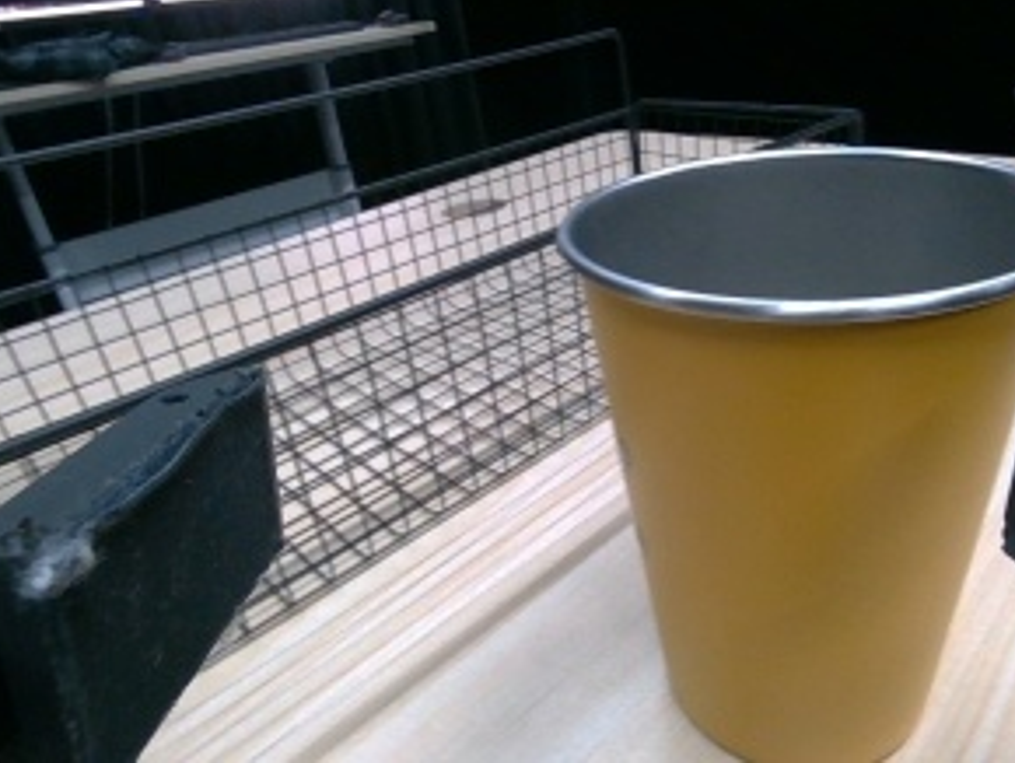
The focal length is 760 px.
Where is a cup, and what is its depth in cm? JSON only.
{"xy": [810, 449], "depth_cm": 10.7}
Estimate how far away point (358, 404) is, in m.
0.322
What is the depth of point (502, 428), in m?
0.291
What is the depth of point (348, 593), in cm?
22.1
